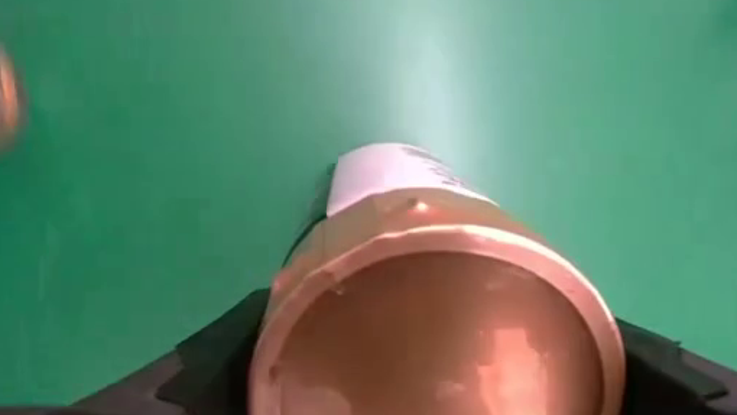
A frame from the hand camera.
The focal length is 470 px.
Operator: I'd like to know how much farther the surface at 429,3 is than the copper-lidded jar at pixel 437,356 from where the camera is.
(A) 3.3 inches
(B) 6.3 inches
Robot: B
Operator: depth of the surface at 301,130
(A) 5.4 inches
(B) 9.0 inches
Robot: B
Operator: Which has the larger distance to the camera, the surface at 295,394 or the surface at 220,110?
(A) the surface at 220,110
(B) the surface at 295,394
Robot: A
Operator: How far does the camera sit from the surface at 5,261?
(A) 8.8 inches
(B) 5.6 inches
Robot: A
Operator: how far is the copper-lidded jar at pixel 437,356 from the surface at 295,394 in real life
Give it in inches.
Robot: 0.9 inches
